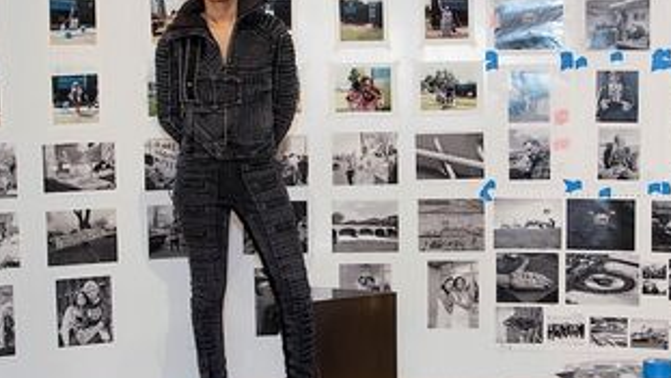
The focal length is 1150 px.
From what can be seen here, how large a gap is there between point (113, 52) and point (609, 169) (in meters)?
1.97

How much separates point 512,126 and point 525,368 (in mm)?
952

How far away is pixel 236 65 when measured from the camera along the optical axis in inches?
155

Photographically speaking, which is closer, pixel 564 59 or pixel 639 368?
pixel 639 368

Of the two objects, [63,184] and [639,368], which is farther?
[63,184]

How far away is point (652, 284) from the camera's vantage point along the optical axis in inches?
175

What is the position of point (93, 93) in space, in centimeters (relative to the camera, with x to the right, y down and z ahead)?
(-92, -37, 445)

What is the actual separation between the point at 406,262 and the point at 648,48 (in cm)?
126

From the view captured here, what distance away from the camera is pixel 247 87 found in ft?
12.9

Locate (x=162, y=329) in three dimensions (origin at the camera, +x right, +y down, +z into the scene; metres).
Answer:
(-0.67, 0.54, 4.58)

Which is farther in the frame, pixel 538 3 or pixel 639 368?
pixel 538 3

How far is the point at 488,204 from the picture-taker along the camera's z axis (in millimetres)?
4549

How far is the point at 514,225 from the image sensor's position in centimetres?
454

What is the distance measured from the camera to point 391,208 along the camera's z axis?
457cm

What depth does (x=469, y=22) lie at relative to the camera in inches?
177

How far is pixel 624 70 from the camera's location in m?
4.41

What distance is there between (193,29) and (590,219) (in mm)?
1713

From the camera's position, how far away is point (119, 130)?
447 cm

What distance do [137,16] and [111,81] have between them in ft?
0.88

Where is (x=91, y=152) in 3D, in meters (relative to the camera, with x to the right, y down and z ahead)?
(-0.93, -0.14, 4.46)

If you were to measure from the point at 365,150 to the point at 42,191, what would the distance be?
1241 mm
